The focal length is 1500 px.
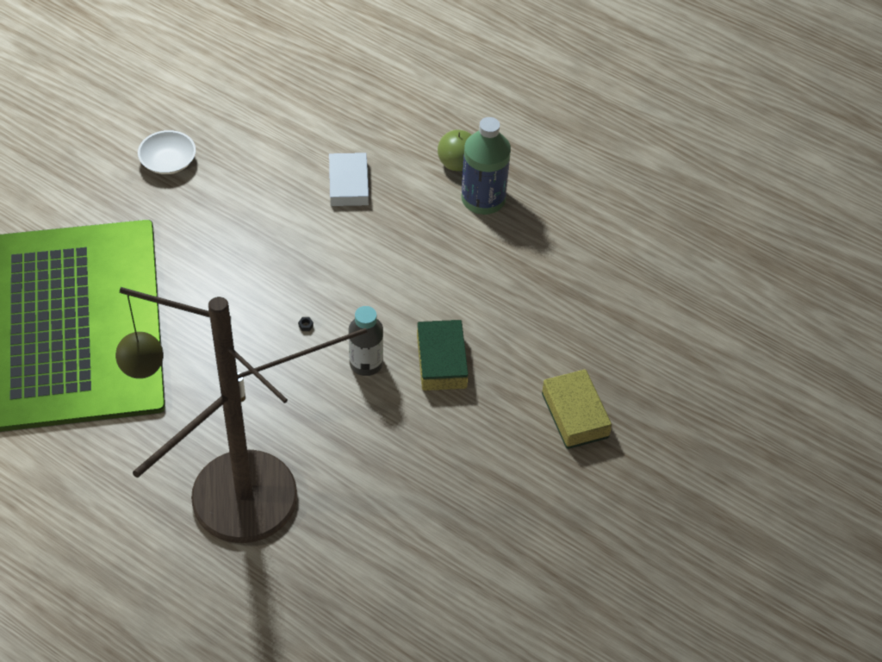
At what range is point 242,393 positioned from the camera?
2.00 m

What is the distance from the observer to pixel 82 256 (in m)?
2.24

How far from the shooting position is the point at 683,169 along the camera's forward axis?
7.879 ft

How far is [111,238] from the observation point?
225.9 centimetres

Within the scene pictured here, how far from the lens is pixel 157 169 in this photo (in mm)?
2355

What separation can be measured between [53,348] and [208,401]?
0.24 metres

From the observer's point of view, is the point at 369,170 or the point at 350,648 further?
the point at 369,170

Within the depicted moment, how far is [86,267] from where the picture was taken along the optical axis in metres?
2.22

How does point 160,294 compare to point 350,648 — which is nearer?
point 350,648

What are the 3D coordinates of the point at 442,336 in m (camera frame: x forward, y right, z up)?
(2.141, 0.002, -0.008)

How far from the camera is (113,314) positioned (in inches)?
85.55

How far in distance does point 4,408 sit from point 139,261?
0.31m

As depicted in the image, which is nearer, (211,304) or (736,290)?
(211,304)

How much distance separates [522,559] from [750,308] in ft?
1.82

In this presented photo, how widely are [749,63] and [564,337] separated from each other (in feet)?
2.25

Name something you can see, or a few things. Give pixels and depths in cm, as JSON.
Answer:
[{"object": "laptop", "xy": [75, 324], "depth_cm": 215.8}]

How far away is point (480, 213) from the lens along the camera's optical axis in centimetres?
232.8

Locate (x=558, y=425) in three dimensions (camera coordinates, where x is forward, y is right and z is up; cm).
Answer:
(208.3, 16.3, -13.1)
